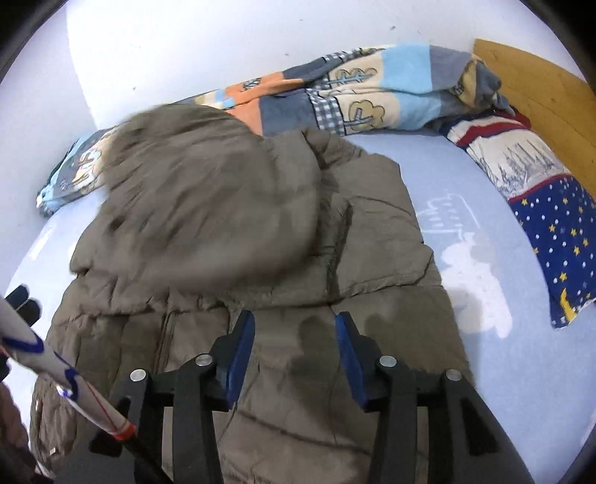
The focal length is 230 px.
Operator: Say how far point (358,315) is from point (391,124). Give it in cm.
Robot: Somewhere around 45.9 centimeters.
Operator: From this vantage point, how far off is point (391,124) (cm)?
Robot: Point (391,124) sits about 42.2 centimeters away.
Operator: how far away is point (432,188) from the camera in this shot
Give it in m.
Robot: Maybe 0.314 meters.
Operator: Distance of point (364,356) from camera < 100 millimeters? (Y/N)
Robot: Y.
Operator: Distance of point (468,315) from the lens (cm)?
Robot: That's 18.1 centimeters.
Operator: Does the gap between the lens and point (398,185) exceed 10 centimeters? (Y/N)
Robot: Y.
